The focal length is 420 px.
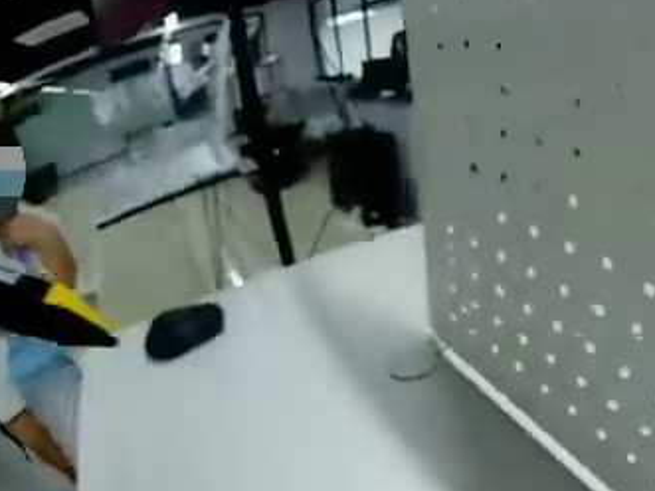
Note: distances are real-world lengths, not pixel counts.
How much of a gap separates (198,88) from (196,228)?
2434mm

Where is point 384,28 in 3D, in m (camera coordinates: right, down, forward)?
(0.643, -2.863, 4.936)

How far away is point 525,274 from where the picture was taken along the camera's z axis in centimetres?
23.3

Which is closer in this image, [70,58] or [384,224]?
[384,224]

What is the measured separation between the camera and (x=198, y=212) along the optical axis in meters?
3.00

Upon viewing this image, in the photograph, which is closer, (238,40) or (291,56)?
(238,40)

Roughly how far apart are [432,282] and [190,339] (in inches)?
10.28

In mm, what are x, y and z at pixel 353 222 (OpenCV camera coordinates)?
(168, -152, 2790)

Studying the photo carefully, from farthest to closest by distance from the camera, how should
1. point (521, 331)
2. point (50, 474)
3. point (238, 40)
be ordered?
1. point (238, 40)
2. point (50, 474)
3. point (521, 331)

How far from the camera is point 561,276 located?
0.20 meters

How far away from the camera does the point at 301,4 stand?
16.327ft

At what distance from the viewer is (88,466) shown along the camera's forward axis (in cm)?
29.6

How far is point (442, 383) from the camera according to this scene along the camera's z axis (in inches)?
12.87

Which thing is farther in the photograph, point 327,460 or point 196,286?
point 196,286

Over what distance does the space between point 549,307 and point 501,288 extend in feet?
0.14

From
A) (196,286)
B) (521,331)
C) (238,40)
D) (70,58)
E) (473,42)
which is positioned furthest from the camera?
(70,58)

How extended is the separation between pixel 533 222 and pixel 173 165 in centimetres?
79.7

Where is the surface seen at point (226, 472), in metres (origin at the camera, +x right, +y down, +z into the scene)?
(-0.082, 0.167, 0.279)

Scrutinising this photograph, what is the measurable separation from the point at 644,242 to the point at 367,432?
0.773 feet

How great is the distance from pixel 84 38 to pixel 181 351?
5.92 m

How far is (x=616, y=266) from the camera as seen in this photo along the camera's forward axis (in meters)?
0.17

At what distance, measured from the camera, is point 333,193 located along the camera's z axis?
290.7 cm

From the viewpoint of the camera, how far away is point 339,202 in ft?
9.47
